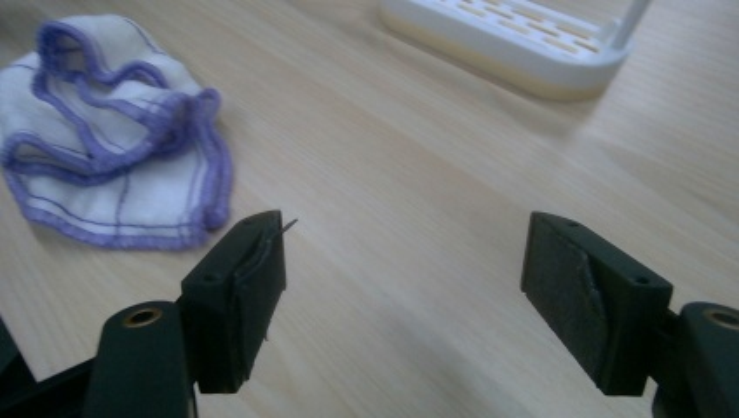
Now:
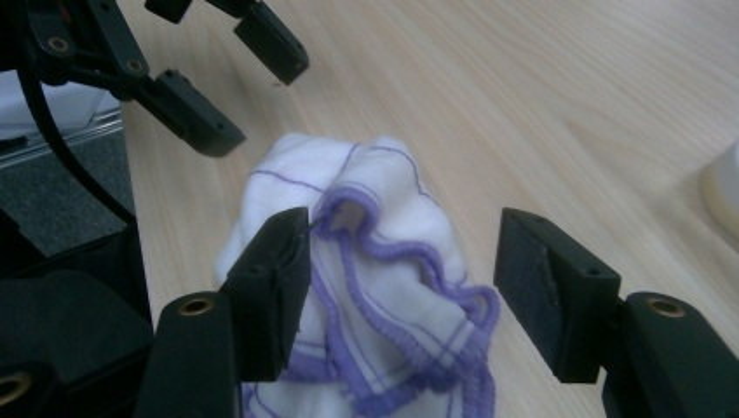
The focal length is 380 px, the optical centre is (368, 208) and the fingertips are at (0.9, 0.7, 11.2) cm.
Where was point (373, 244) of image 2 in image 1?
[102, 74]
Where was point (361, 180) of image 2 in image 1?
[70, 23]
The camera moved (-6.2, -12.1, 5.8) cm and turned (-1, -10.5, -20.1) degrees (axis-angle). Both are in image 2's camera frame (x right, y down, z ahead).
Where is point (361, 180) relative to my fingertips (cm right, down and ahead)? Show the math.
Match in image 1: (70, 23)
Lens distortion: small
Without the rotation = (70, 23) rotated by (1, 10.5, 20.1) degrees = (238, -38)
Parallax in y = -38 − 180 = -218 px
Pixels from centre = -38 − 208 = -246 px
Depth = (focal length × move down − pixels from centre × move ahead) ÷ parallax = (380 × (-12.1) − (-246) × 5.8) ÷ (-218) = (-4598 − (-1426.8)) ÷ (-218) = -3171.2 ÷ (-218) = 14.5 cm
Right of the camera = (x − centre x) × depth ÷ focal length = (361 − 368) × 14.5 ÷ 380 = -0.3 cm
Down from the camera = (y − centre y) × depth ÷ focal length = (180 − 208) × 14.5 ÷ 380 = -1.1 cm
From the fingertips = (right, down, depth) − fingertips = (-0.3, -1.1, 14.5) − (0.9, 0.7, 11.2) = (-1.2, -1.8, 3.3) cm
Between the fingers? no
